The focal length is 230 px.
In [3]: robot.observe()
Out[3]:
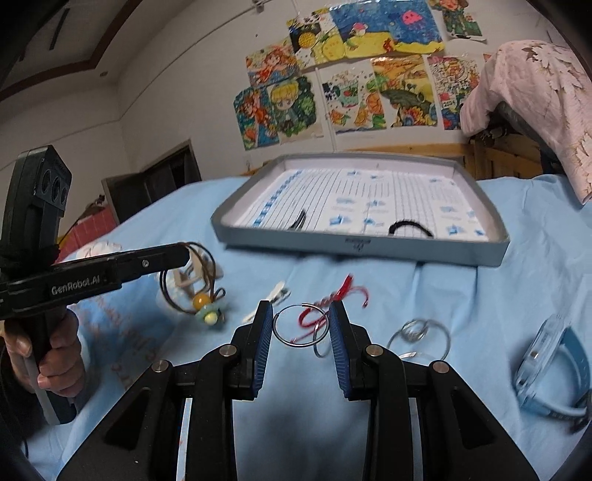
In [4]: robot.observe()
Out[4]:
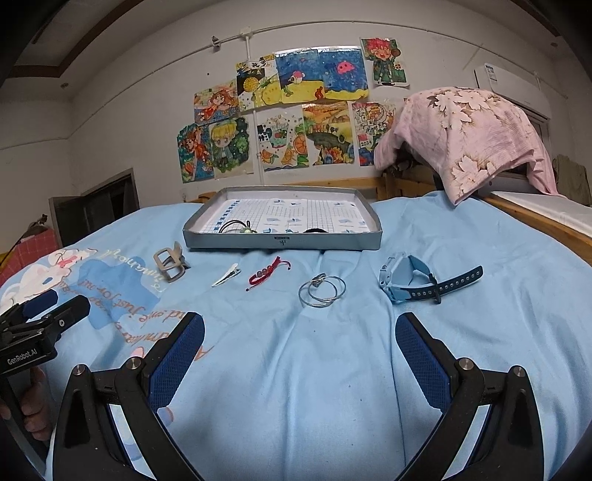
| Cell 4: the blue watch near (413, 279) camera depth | 9.1 inches |
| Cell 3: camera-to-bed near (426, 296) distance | 6.7 inches |
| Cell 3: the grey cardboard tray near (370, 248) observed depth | 8.1 inches |
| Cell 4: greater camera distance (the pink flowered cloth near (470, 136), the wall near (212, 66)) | the wall |
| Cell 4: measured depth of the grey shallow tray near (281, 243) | 14.2 inches |
